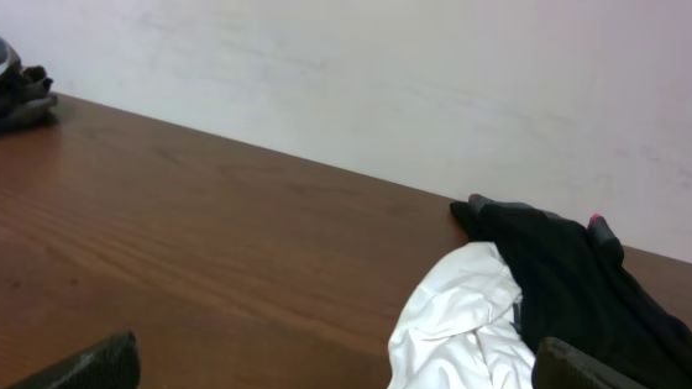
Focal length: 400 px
the trousers at pixel (575, 278) ahead of fingertips along the approach axis	10.9 inches
sideways alignment to the trousers at pixel (575, 278)	right 9.6 inches
